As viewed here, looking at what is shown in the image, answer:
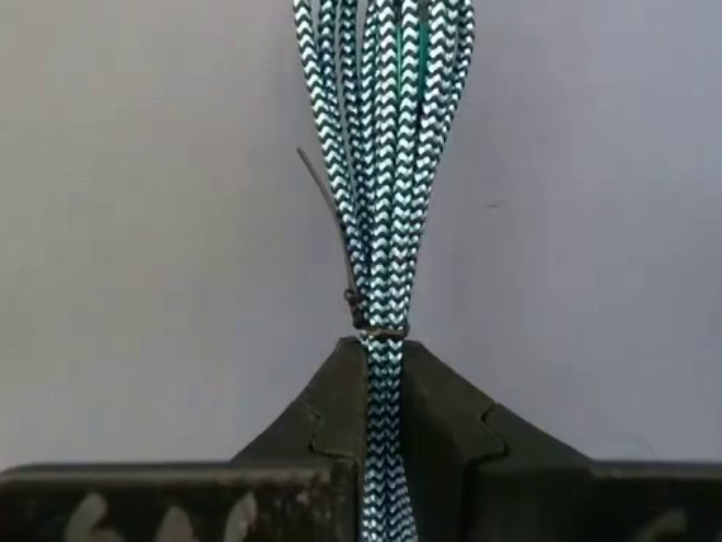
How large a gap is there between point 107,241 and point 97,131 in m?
0.027

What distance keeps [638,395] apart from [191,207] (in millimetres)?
153

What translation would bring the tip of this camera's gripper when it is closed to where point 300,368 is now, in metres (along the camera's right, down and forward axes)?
(-0.022, 0.008, 0.029)

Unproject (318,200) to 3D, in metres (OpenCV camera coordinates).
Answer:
(-0.012, -0.019, 0.132)

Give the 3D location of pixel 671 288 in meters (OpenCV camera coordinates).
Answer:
(0.100, 0.006, 0.161)

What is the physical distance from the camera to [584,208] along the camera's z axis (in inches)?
5.89

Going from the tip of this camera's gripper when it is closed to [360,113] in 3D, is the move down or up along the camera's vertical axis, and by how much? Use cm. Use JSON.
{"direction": "up", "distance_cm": 4.9}

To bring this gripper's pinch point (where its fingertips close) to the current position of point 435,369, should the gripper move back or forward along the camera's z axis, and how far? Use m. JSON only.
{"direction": "back", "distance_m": 0.021}

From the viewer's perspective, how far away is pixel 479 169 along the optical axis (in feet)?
0.461

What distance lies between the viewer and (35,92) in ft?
0.371

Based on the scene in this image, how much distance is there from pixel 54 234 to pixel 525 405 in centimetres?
14.5

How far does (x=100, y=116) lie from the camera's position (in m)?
0.117

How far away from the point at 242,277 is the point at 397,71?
0.069 m

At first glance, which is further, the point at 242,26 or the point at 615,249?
the point at 615,249

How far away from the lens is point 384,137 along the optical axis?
9.1 centimetres

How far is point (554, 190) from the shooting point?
147 mm

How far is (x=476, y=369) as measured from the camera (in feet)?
0.495

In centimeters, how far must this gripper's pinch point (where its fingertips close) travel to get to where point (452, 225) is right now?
5.1

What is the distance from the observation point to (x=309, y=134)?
0.422 feet

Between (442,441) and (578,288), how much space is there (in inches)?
4.16

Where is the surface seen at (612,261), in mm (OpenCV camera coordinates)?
(78, -3, 155)

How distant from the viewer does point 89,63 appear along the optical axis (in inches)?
4.52

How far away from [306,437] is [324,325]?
7.6 centimetres

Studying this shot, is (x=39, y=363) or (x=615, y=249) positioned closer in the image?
(x=39, y=363)
